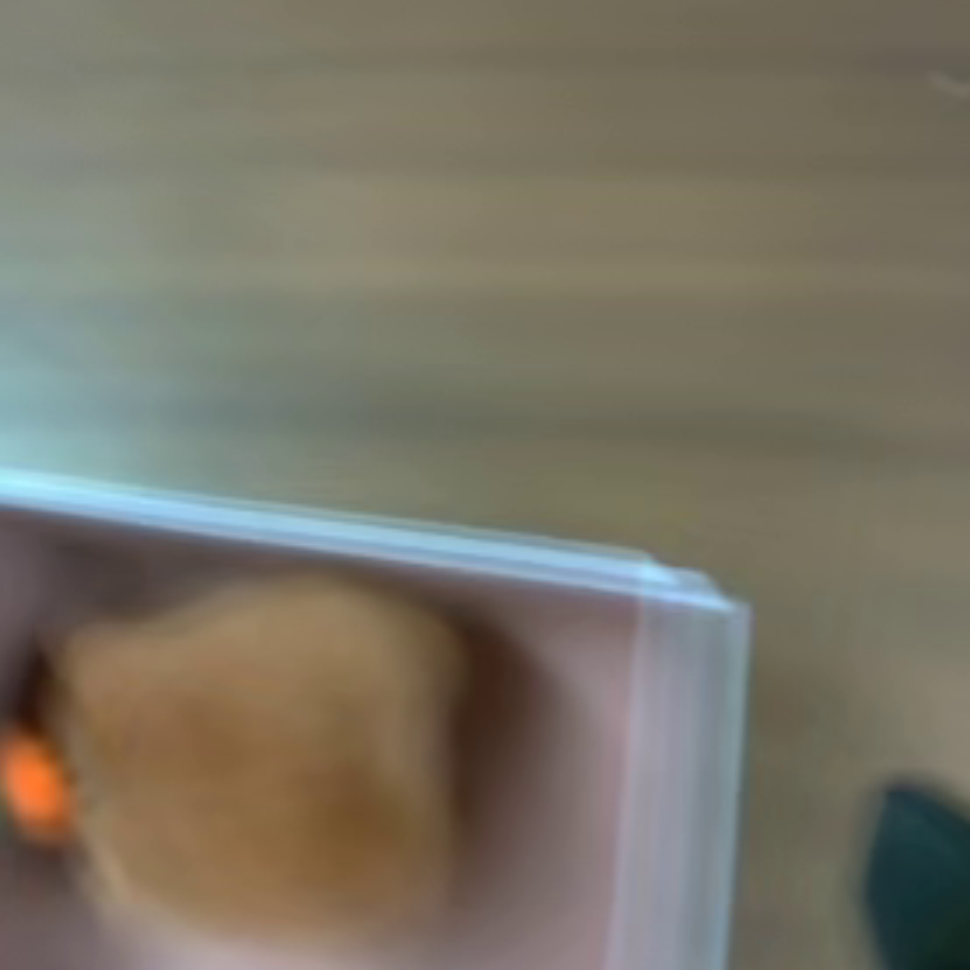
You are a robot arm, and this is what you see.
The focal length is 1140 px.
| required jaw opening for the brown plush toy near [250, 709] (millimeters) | 98 |
